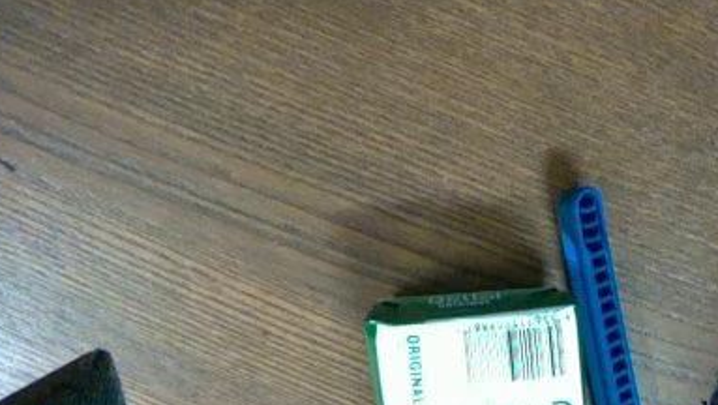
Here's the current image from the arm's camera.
Camera distance of the blue comb-like strip at pixel (600, 325)?
16.8 cm.
I'd like the distance from the camera to the green-and-white carton at pixel (477, 402).
15.5 cm.
Depth reading at point (261, 214)?
18.6 cm.
What's the z-distance of point (135, 62) from the camera?
18.7 cm.
What's the distance from my viewpoint to point (302, 162)?
18.4 cm.
Find the depth of point (372, 8).
17.8 cm.
